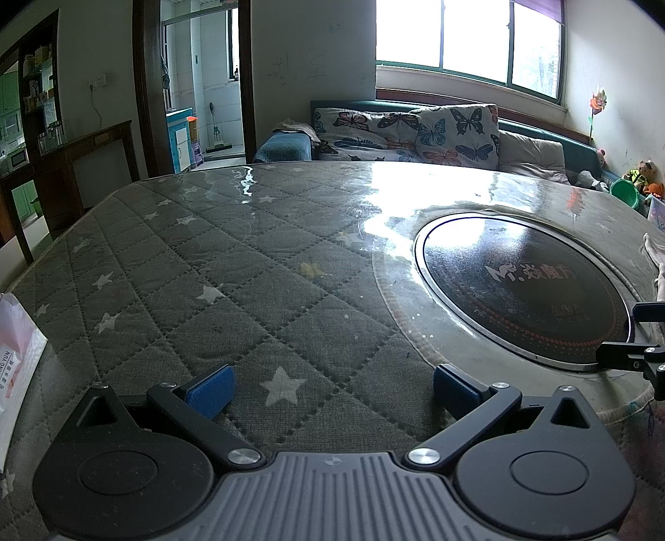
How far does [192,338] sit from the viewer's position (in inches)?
7.21

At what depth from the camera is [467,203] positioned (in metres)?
0.37

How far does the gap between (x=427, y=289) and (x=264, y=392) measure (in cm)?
14.2

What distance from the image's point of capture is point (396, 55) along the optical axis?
1.96 meters

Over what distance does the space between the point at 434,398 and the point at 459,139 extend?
1.79m

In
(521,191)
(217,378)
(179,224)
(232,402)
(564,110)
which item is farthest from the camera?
(564,110)

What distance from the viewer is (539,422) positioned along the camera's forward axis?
66 millimetres

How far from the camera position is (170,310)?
0.20m

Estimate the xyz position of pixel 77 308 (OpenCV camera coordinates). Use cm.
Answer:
(-22.9, 1.3, 20.3)

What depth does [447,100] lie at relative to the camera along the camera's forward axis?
1.80 metres

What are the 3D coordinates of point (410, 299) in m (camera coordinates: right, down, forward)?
(0.054, 0.004, 0.217)

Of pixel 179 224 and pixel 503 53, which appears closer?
pixel 179 224

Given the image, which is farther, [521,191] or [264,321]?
[521,191]

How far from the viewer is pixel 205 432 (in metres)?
0.07

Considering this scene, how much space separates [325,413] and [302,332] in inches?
2.32

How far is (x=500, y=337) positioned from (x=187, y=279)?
0.798ft

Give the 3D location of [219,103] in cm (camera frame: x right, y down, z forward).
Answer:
(-153.8, -251.0, 331.8)

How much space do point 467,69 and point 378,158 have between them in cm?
163.1

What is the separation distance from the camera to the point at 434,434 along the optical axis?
0.14 m

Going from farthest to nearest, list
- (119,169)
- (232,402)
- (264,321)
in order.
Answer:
1. (119,169)
2. (264,321)
3. (232,402)

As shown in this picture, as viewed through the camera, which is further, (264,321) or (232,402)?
(264,321)

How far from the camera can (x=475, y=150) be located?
5.064 ft

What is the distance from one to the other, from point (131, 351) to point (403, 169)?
18.13 inches
